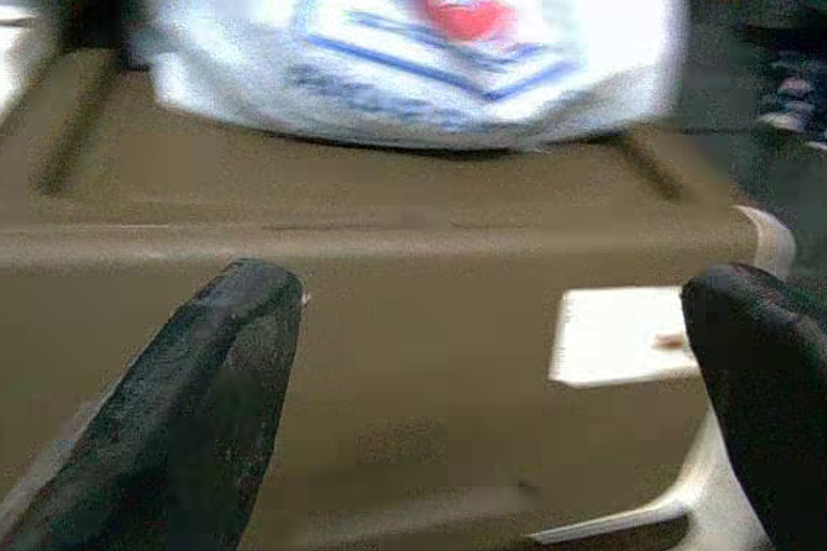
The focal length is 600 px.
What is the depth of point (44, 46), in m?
0.324
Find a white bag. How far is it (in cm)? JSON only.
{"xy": [504, 25], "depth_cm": 29.2}
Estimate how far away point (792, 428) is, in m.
0.073
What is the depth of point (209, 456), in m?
0.067
